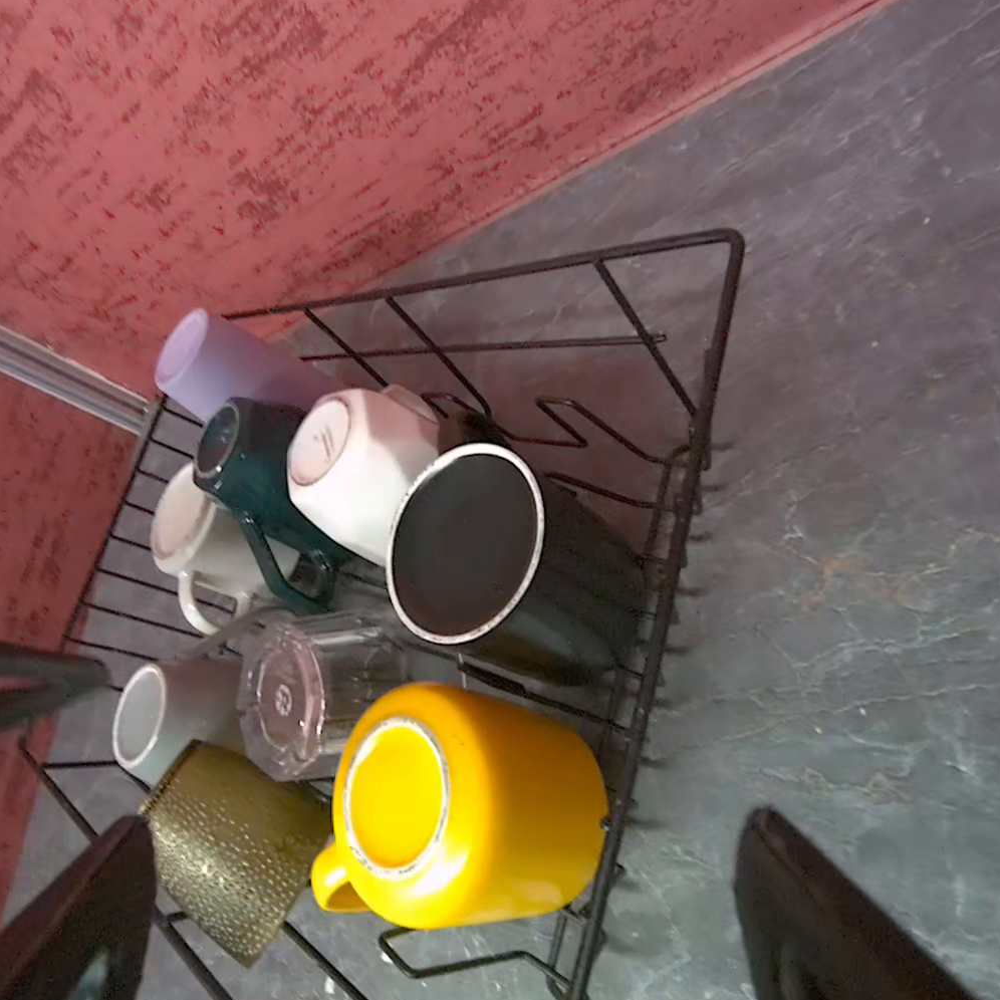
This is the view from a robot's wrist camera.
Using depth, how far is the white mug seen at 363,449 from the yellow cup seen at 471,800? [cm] I'd say 15.2 centimeters.
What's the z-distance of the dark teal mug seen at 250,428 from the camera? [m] It's roughly 0.397 meters from the lens.
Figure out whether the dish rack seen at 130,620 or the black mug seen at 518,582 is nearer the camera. The nearer one is the black mug.
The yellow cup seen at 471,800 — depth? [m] Somewhere near 0.233 meters.
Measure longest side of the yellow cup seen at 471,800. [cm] 10.7 centimeters, roughly.
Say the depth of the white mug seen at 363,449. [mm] Roughly 320 millimeters from the viewpoint.
